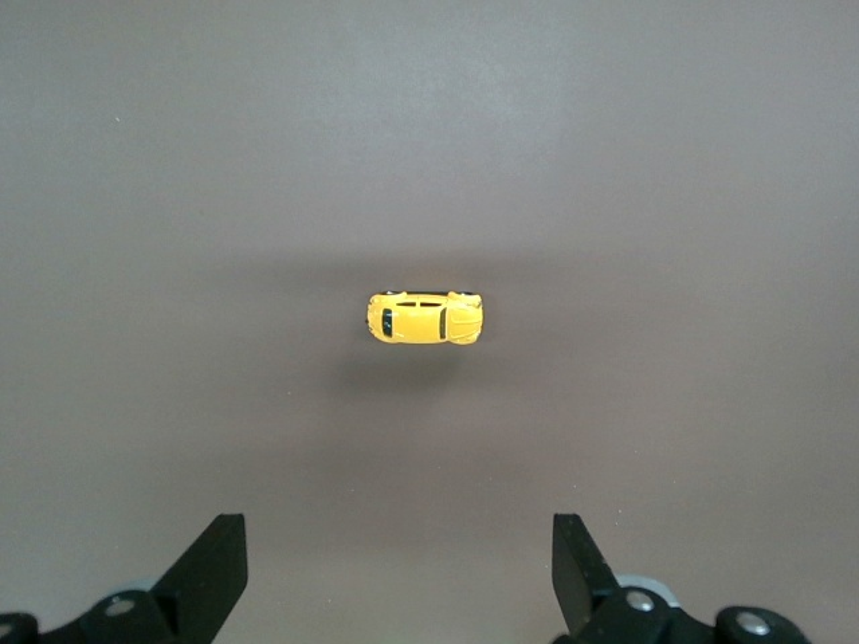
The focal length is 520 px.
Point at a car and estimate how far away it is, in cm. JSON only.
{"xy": [400, 315], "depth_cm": 45.9}
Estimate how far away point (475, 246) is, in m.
0.475
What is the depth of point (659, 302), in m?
0.492
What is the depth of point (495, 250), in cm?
47.7
